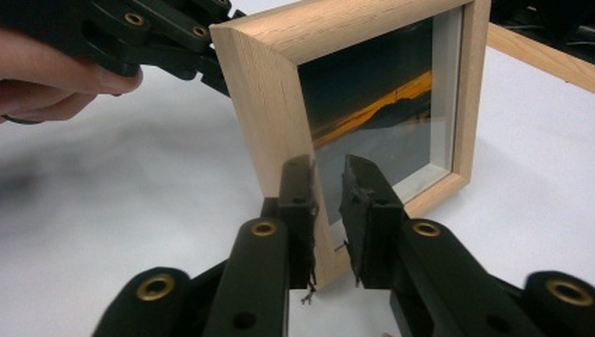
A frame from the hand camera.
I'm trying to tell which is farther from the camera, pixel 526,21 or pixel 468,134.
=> pixel 526,21
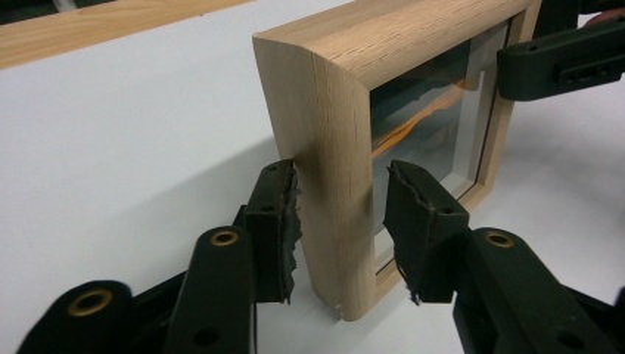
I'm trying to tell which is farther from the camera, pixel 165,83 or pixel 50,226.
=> pixel 165,83
